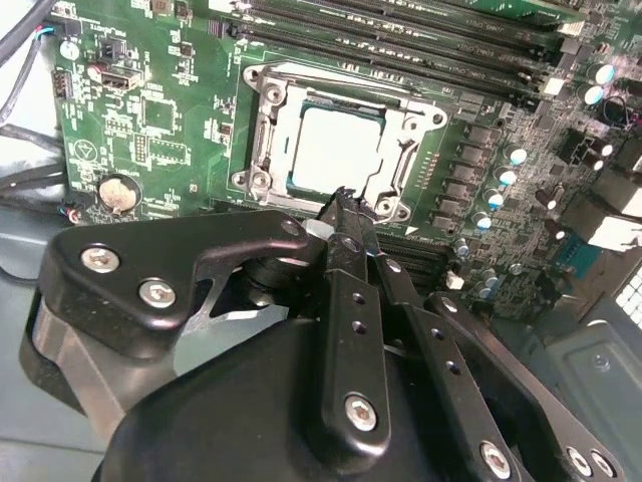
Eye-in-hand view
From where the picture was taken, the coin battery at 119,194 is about 221 mm away.
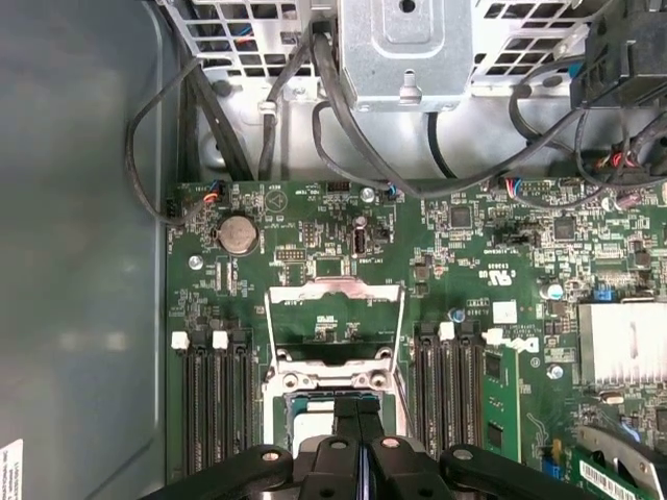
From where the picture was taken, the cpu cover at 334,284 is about 216 mm away.
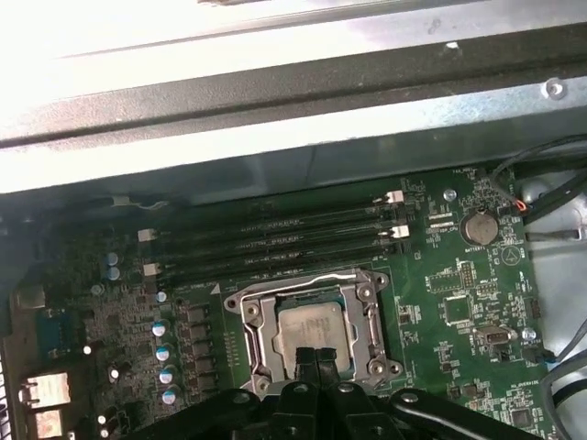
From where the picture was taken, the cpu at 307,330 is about 218 mm away.
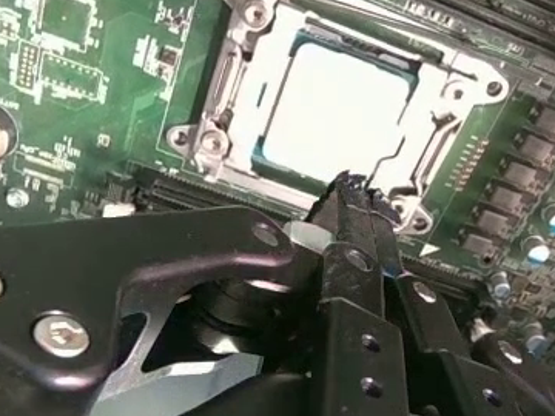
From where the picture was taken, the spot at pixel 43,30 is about 207 mm away.
